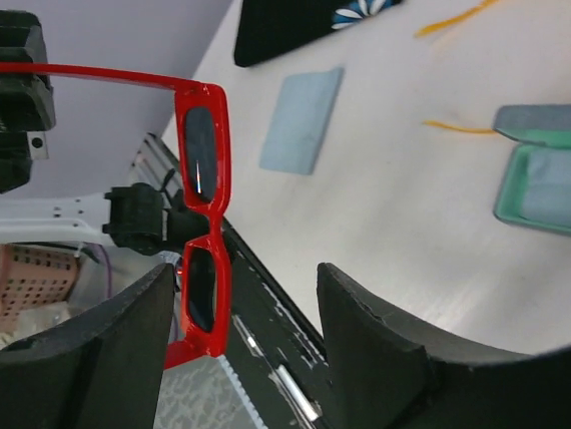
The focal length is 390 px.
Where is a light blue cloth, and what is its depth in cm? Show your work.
Position in the image: (294, 141)
Opposite edges: (284, 171), (314, 72)
Size in the image = sqrt((314 - 284)**2 + (171 - 72)**2) = 103 px
Actual size ~ 13.7 cm
Distance = focal length * actual size / size in the image = 390 * 13.7 / 103 = 51.9 cm
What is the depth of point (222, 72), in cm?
67.0
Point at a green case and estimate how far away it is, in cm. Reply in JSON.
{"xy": [536, 126], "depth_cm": 25.2}
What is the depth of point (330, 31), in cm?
49.9
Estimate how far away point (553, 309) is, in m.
0.290
